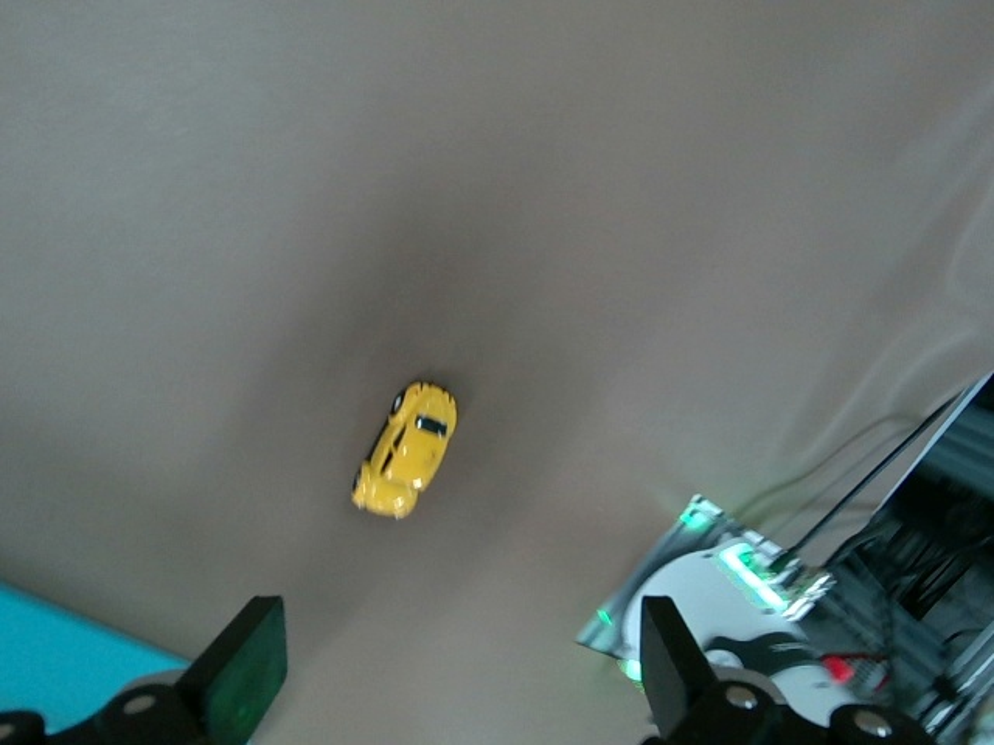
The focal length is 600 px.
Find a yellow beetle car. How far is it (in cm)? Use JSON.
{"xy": [398, 469], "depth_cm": 42.7}
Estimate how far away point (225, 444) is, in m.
0.416
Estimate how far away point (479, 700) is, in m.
0.597
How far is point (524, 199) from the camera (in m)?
0.427
